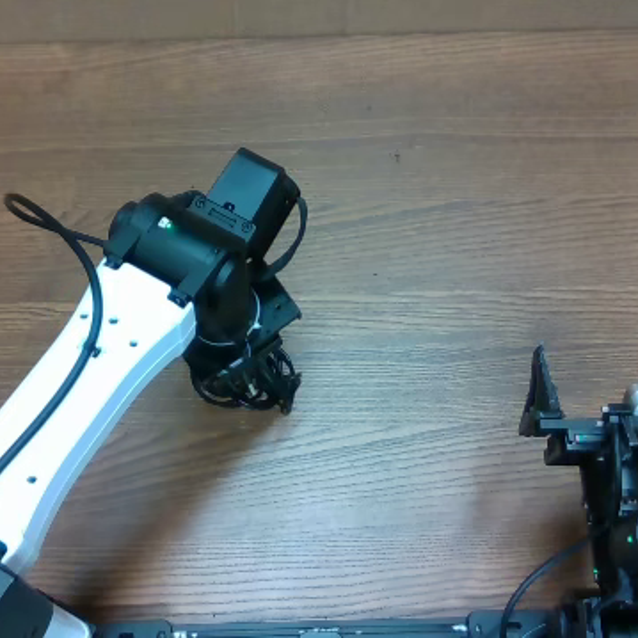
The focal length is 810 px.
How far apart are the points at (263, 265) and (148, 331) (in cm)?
22.6
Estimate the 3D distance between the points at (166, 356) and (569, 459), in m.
0.411
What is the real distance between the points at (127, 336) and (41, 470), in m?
0.087
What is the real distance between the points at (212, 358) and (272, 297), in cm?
7.0
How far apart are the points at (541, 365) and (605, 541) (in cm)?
15.9
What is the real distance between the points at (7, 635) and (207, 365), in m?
0.284
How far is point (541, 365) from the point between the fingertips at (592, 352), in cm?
5.5
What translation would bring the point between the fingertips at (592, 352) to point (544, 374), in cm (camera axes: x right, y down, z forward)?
-5.2, 1.8, -2.2
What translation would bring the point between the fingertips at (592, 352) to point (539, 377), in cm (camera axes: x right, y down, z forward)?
-5.7, 2.1, -2.4
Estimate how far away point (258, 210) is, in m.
0.566
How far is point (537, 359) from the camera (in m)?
0.744
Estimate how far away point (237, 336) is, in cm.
62.9
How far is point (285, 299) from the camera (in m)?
0.663
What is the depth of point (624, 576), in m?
0.637
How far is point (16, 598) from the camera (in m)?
0.403
